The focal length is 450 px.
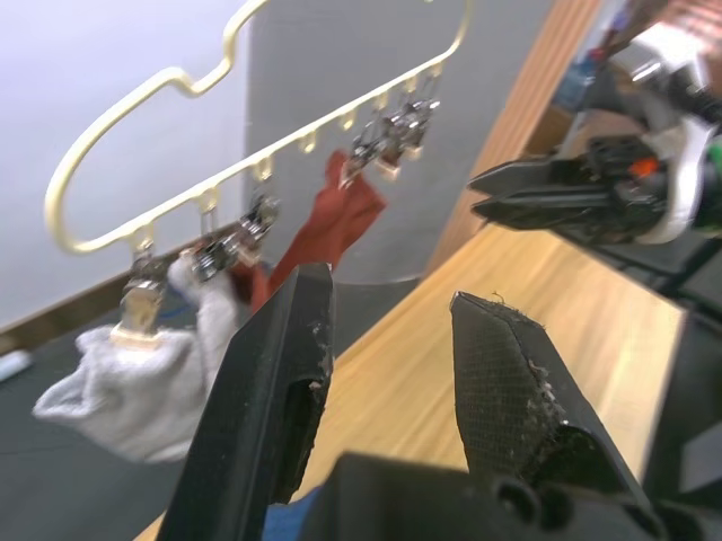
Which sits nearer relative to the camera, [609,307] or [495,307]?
[495,307]

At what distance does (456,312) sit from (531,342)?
0.028 metres

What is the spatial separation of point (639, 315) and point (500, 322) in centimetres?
56.1

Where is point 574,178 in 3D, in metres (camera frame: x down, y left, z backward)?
(-0.053, -0.126, -0.257)

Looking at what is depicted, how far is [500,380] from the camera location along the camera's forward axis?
2.98 inches

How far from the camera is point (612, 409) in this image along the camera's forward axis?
0.428 meters

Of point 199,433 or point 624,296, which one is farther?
point 624,296

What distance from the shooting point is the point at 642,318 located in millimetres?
536

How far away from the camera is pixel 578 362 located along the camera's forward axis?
0.456 metres

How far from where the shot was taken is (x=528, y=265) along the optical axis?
546 mm

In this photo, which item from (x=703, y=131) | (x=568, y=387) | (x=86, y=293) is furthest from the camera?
(x=86, y=293)

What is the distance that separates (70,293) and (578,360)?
86.5 cm

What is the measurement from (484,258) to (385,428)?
0.845 ft

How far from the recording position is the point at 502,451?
2.80 inches

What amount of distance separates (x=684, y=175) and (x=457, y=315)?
202 millimetres

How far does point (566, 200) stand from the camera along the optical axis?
0.803 ft

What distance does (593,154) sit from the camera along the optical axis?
9.78 inches

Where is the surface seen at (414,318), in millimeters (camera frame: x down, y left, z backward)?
(49, -56, -453)

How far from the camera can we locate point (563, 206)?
245mm

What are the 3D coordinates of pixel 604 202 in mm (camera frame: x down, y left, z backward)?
(-37, -134, -241)

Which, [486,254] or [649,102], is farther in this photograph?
[486,254]

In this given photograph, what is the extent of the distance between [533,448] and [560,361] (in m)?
0.016

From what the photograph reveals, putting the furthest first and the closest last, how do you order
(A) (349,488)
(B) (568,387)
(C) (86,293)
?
(C) (86,293) → (B) (568,387) → (A) (349,488)
